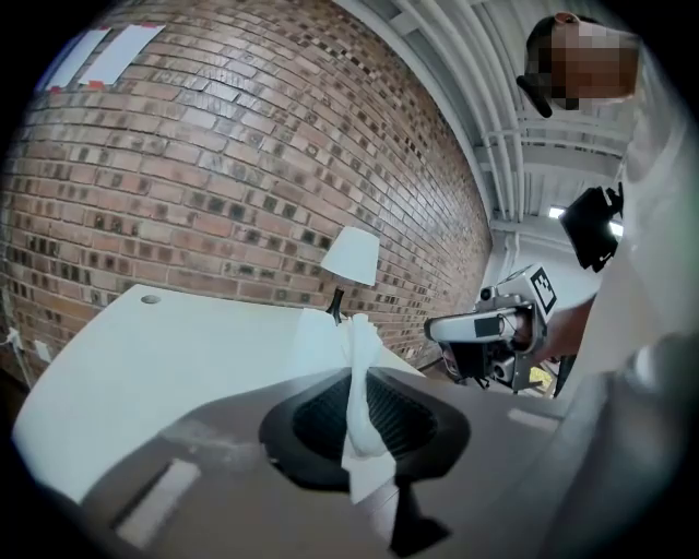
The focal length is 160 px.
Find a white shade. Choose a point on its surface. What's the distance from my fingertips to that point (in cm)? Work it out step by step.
Where the fingertips would meet: pixel (366, 361), depth: about 11.0 cm
White shade: pixel (353, 254), depth: about 54.3 cm
Ahead = object depth - fingertip depth = 54.3 - 11.0 = 43.3 cm
Right of the fingertips: about -1.5 cm
Down from the fingertips: about -15.4 cm
Distance = sqrt(ahead^2 + right^2 + down^2) = sqrt(43.3^2 + (-1.5)^2 + (-15.4)^2) = 46.0 cm
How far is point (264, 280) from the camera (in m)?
0.554
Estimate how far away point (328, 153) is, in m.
0.541
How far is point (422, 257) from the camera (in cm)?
112.5
